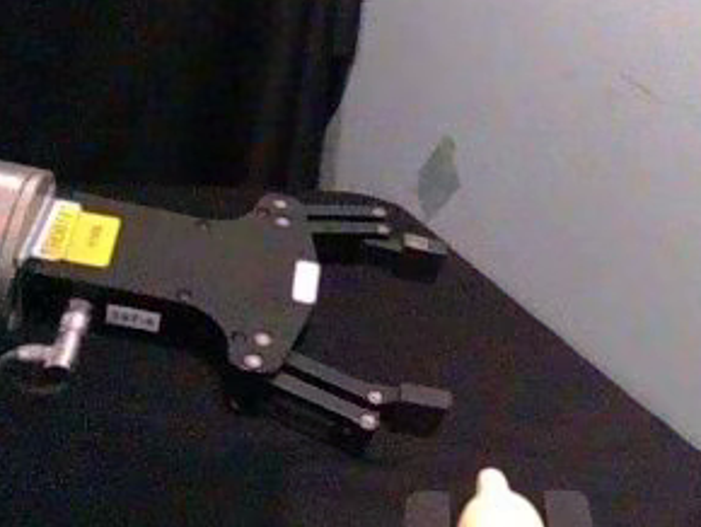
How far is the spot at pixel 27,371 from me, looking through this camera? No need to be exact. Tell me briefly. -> 0.32 m.
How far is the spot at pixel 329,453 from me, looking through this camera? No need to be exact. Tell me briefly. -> 0.49 m.
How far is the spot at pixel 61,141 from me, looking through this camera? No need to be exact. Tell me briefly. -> 0.94 m.
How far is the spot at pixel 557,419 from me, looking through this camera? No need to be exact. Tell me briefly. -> 0.55 m.
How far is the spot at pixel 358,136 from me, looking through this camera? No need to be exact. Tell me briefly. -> 0.96 m.
